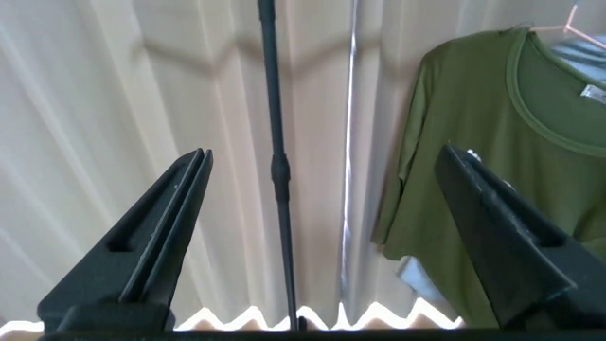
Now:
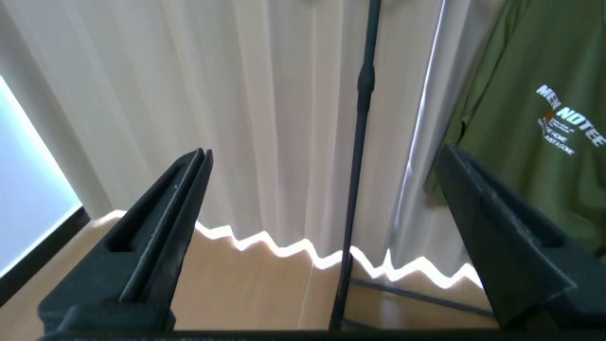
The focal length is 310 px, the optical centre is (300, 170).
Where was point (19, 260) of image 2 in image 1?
out of view
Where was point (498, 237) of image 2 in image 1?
on the gripper
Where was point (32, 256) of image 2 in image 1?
out of view
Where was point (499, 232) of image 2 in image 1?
on the gripper
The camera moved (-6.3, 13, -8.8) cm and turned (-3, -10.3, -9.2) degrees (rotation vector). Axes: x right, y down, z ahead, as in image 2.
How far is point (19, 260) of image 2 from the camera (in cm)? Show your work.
Match in image 1: out of view, so can't triangulate
Depth by eye ≈ 112.5 cm
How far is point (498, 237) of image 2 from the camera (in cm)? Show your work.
Match in image 1: it moves with the camera, so can't triangulate
Depth by eye ≈ 10.4 cm
